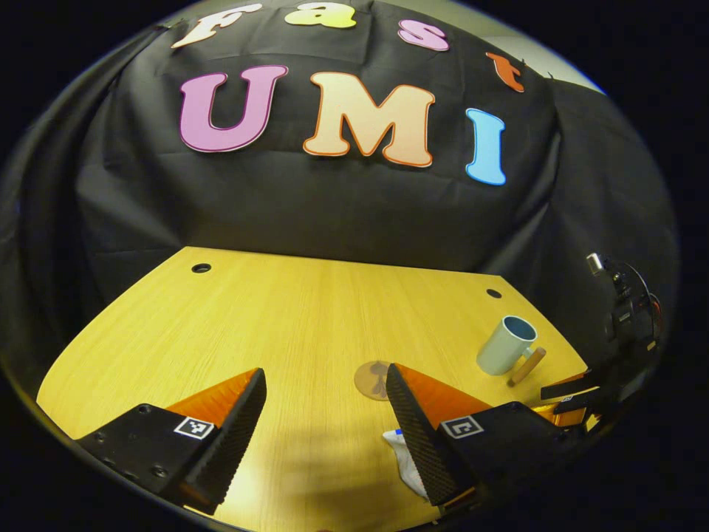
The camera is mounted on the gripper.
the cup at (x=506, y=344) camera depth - 0.31 meters.
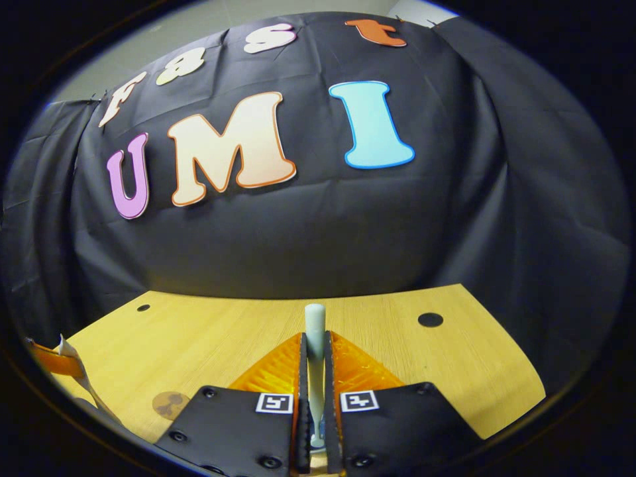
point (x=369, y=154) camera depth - 0.48 meters.
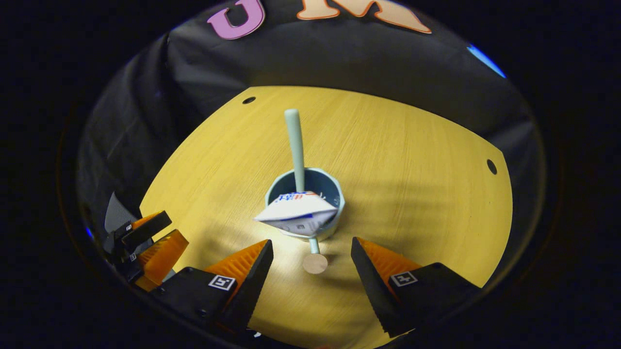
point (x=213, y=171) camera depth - 0.32 meters.
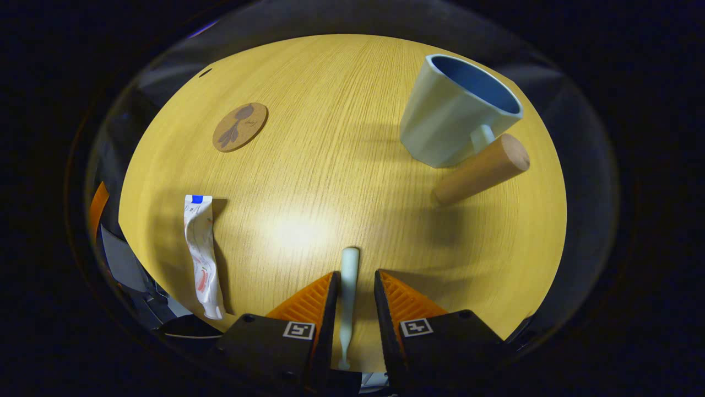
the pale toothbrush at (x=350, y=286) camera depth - 0.13 meters.
